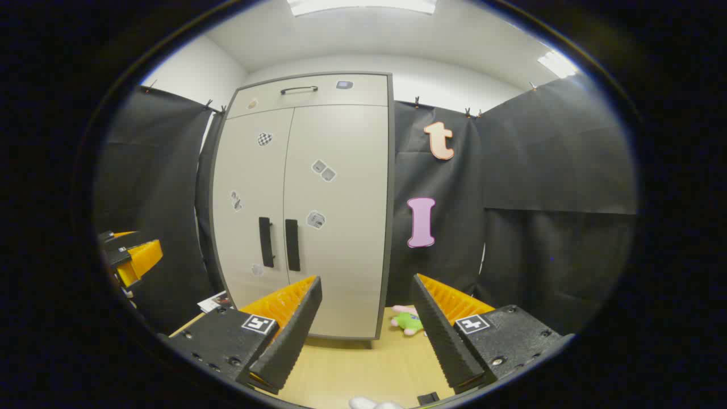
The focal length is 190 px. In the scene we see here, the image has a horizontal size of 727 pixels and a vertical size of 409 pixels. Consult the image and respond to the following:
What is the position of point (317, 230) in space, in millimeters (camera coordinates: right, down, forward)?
(-115, 62, 434)

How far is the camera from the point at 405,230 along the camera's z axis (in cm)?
102.4

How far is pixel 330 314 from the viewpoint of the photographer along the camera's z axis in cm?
46.1

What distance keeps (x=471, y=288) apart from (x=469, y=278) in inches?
4.29

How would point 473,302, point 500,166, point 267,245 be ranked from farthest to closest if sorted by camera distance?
point 500,166
point 267,245
point 473,302

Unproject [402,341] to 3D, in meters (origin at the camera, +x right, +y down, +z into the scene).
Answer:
(0.166, 0.653, 0.576)

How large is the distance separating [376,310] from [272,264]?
1.078 ft

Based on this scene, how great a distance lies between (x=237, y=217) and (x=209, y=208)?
0.124m

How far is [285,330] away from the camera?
0.068m

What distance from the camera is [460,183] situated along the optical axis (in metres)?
1.032

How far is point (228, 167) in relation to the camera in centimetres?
41.0

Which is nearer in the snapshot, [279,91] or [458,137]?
[279,91]

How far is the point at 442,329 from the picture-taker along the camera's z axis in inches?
2.78

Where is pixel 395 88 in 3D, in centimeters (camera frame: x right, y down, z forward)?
(22.4, -98.8, 104.0)

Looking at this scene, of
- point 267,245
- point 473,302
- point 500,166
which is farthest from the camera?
point 500,166

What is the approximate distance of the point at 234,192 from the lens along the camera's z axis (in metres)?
0.416

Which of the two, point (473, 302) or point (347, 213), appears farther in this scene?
point (347, 213)

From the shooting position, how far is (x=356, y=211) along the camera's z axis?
0.432 meters

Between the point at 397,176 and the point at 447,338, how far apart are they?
1005mm

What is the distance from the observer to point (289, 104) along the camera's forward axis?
41.3cm

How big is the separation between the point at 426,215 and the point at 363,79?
2.774ft

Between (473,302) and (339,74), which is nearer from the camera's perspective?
(473,302)

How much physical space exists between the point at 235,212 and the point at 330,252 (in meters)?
0.301
